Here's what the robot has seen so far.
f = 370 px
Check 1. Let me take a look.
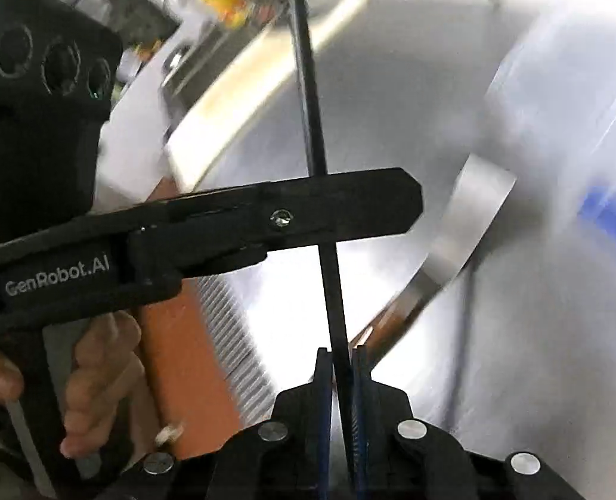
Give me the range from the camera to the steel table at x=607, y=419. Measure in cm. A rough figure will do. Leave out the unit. 15
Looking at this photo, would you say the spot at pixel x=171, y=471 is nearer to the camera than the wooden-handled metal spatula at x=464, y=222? yes
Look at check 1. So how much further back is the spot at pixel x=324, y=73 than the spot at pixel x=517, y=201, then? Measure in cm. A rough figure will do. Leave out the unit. 26
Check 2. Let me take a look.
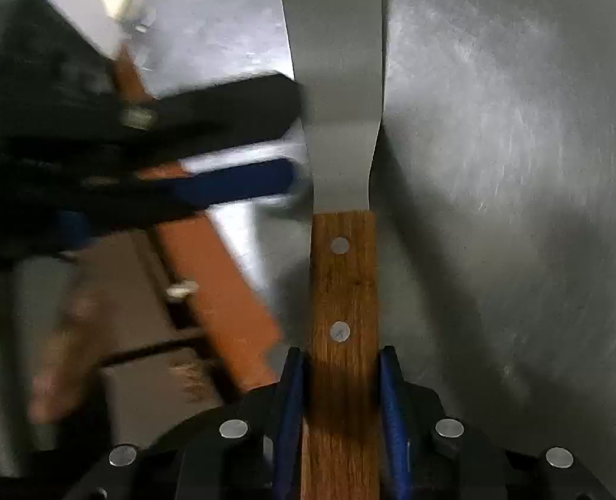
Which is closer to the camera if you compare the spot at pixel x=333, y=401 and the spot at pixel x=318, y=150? spot at pixel x=333, y=401
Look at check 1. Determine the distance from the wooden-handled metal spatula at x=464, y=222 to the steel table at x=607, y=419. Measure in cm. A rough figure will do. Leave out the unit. 18
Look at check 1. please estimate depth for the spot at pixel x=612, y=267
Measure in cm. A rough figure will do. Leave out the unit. 18
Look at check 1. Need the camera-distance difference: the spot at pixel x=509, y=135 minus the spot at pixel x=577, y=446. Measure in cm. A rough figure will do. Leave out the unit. 11
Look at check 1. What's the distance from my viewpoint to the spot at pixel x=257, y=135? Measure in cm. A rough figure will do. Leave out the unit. 55
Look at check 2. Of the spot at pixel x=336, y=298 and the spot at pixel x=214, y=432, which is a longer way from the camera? spot at pixel x=336, y=298
